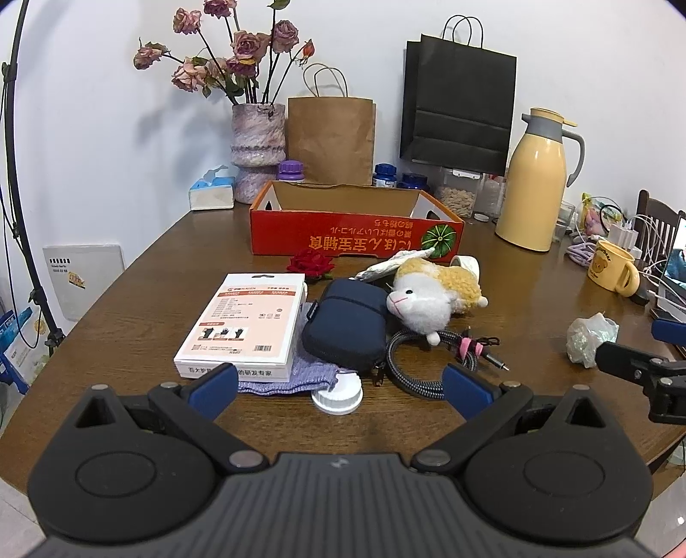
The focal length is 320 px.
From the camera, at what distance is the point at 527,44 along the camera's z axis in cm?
60.1

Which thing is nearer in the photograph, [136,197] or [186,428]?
[186,428]

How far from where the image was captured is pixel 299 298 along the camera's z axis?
0.31m

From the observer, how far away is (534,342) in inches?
12.74

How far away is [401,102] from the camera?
711 mm

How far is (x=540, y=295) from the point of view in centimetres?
42.7

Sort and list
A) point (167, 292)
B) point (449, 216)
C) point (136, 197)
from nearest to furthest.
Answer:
point (167, 292) → point (449, 216) → point (136, 197)

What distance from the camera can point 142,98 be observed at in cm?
64.0

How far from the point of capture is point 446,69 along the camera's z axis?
58.2 centimetres

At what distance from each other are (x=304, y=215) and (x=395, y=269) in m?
0.15

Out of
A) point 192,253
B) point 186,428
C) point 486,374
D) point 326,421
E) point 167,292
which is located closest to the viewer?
point 186,428

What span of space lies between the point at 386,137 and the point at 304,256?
1.735 feet

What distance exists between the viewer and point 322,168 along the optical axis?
0.71 metres

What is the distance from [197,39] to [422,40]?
0.56m

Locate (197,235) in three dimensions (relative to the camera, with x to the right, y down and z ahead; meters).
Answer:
(-0.256, -0.091, 0.526)

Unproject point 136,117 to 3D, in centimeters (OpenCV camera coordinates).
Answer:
(-56.9, -46.9, 66.5)

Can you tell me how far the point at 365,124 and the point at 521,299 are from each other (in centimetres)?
52.0

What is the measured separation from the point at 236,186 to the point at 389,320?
563 millimetres

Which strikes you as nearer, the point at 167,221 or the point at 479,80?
the point at 479,80

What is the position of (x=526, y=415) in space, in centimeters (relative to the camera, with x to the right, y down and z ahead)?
(5.7, 4.0, 8.1)

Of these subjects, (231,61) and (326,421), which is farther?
(231,61)

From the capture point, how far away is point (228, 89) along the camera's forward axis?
1.870 ft

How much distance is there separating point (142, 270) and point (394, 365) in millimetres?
375
